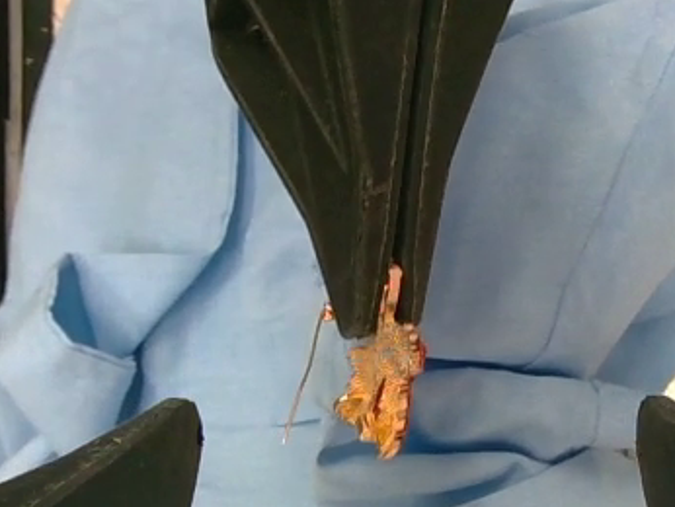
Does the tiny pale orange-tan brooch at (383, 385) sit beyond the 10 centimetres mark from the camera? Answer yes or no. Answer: Yes.
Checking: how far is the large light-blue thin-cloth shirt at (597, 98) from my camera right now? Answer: 20.6 centimetres.
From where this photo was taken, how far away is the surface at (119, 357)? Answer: 34.4 centimetres.
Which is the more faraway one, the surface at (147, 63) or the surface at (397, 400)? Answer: The surface at (147, 63).
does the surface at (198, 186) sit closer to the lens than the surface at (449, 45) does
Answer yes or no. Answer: No.
